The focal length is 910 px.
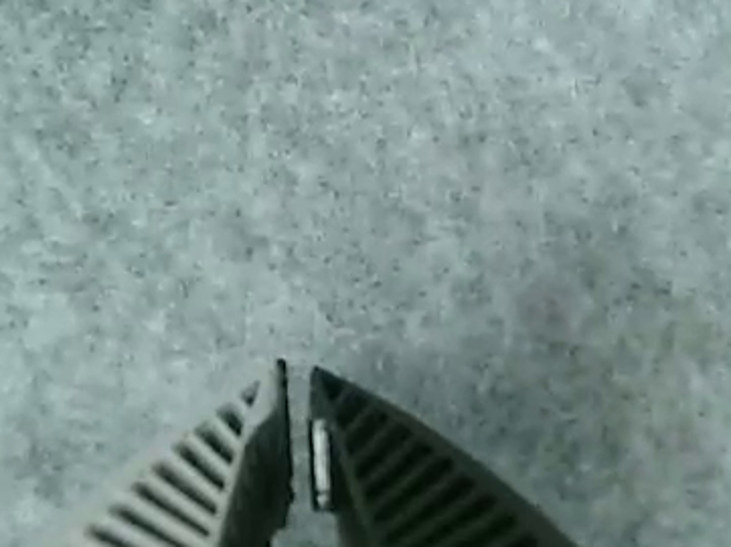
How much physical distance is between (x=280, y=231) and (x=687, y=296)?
74 mm

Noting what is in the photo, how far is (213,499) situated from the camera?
0.323 feet

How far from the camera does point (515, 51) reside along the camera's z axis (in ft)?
0.526

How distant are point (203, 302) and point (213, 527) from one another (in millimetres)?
58

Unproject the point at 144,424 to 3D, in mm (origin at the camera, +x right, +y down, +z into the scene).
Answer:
(-35, 24, 144)

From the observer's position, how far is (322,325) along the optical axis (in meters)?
0.150

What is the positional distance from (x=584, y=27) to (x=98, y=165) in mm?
87

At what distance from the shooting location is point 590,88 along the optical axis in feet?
0.532

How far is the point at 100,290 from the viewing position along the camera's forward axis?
0.474ft

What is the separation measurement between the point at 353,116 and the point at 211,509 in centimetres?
7.8

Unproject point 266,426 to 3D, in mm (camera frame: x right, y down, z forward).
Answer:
(-12, 19, 112)

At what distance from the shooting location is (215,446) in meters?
0.109

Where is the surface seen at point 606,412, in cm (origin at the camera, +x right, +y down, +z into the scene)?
(4.2, 2.4, 15.9)

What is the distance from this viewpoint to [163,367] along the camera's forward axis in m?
0.145

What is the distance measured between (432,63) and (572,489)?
0.077 m

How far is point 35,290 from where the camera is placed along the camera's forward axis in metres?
0.143

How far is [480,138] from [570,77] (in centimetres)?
2.0

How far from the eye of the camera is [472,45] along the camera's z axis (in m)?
0.159
